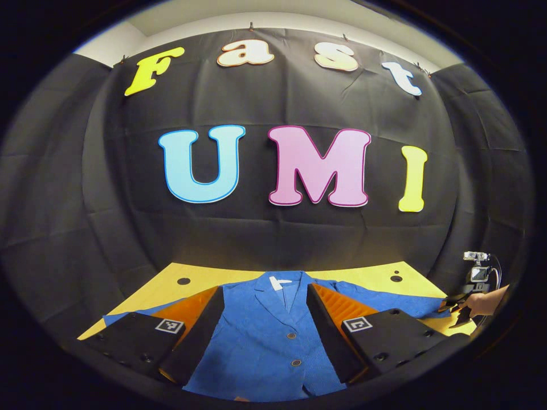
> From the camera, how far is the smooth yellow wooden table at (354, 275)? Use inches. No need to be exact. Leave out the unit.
23
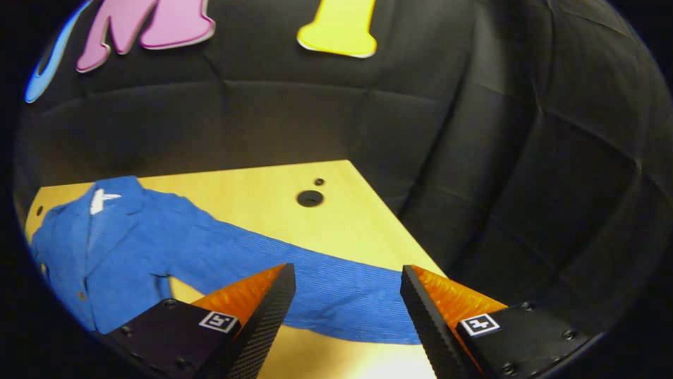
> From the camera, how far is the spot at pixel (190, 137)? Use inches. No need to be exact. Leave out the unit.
13
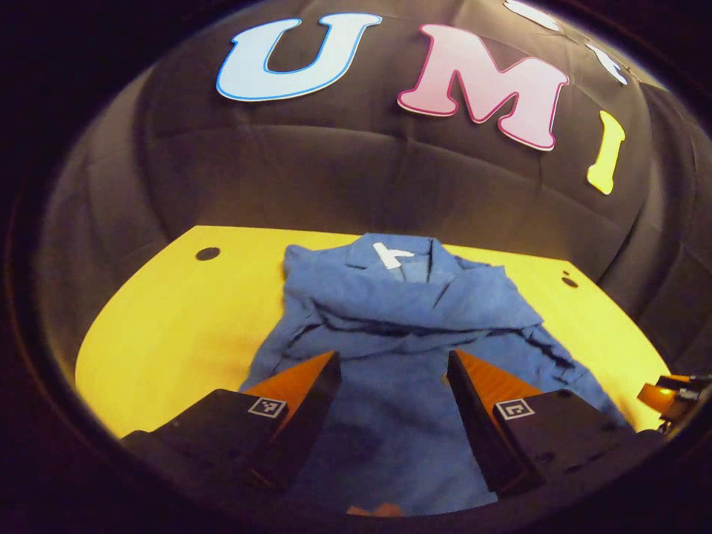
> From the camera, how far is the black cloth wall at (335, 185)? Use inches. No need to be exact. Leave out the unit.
18
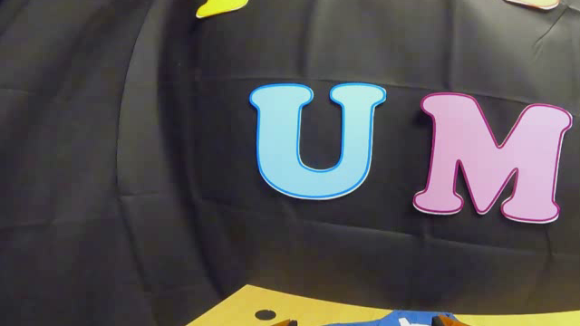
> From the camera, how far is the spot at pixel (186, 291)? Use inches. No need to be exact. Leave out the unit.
34
